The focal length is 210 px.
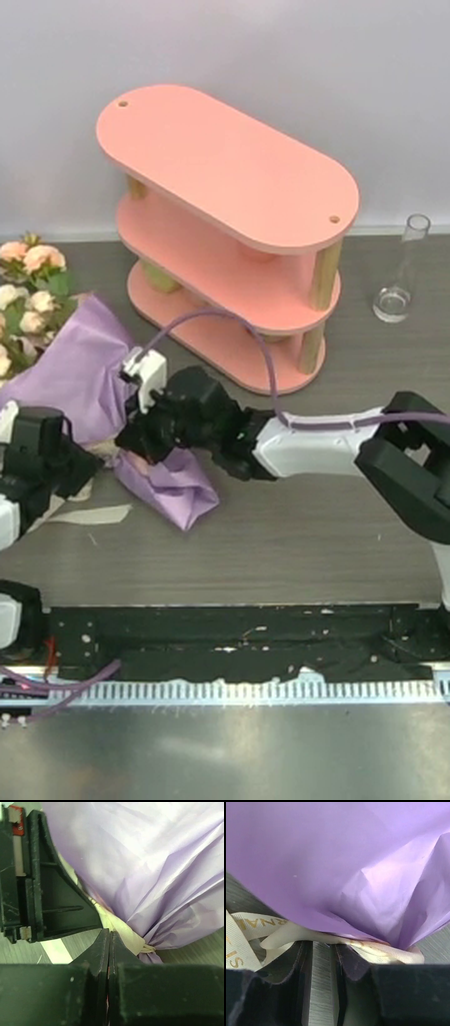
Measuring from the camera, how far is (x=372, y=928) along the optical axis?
16.7cm

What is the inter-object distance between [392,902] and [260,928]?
0.340ft

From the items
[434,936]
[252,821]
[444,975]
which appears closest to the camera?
[444,975]

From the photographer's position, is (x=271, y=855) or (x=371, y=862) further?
(x=371, y=862)

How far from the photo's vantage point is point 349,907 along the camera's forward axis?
162mm

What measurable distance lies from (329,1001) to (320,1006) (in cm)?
1.3

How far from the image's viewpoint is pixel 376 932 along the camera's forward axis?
16.8 centimetres

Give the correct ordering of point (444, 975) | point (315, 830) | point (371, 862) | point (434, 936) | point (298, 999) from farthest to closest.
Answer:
point (434, 936) → point (371, 862) → point (315, 830) → point (298, 999) → point (444, 975)

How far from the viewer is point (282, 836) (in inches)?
5.07

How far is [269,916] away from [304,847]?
5.3 cm

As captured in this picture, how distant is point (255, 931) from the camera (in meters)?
0.140

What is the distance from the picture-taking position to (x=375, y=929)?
0.168 meters

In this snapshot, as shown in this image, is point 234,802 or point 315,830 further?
point 315,830

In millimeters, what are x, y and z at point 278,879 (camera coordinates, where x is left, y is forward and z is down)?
(40, 137, -24)

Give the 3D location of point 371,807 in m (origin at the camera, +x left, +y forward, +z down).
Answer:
(-0.025, 0.151, -0.079)

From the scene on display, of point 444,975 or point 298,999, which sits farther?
point 298,999

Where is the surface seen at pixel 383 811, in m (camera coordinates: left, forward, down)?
(-0.035, 0.156, -0.078)

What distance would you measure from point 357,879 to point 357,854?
1.9 cm

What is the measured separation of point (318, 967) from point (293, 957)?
0.103 meters

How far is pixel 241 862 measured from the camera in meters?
0.121

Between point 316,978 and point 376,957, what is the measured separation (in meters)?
0.082

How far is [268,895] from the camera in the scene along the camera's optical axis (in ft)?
0.449

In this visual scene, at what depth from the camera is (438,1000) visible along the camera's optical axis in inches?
1.27
